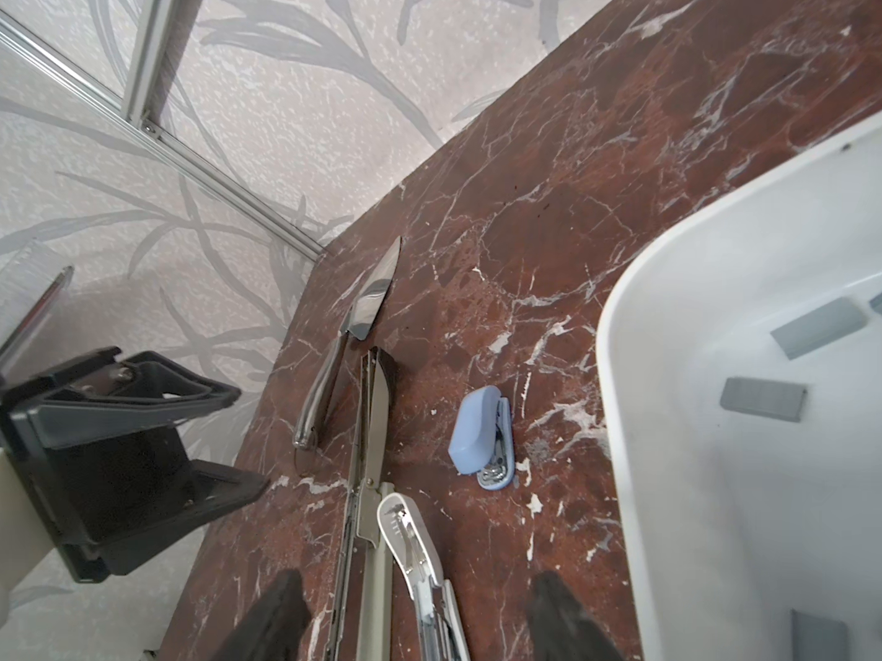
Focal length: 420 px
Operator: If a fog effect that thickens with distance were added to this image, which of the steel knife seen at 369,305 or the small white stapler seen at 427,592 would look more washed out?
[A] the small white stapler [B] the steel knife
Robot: [B] the steel knife
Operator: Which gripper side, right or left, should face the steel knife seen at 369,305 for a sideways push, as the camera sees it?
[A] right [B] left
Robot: [B] left
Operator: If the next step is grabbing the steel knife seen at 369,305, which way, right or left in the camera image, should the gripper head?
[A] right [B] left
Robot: [B] left
